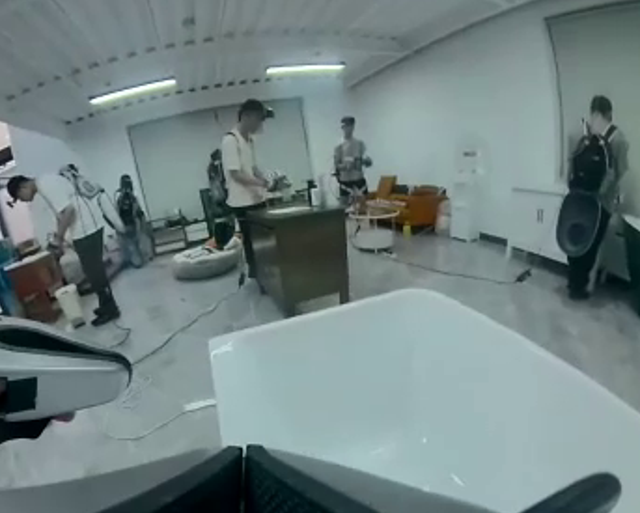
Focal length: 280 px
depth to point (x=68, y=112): 332 cm
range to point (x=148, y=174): 467 cm
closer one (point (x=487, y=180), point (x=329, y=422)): point (x=329, y=422)
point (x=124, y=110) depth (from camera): 422 cm
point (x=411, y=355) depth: 91 cm
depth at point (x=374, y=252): 355 cm
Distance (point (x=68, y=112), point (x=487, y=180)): 624 cm
